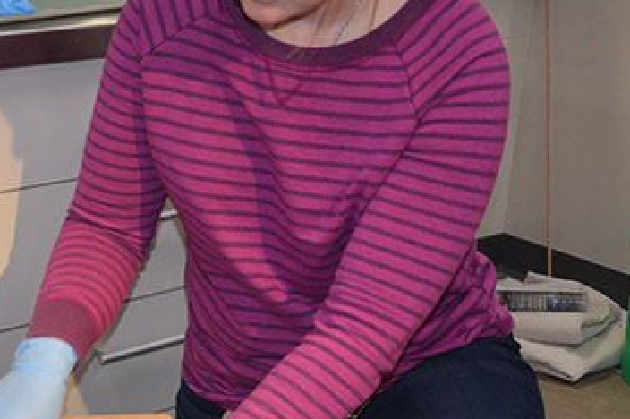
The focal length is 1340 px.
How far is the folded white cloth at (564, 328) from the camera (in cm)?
279.5
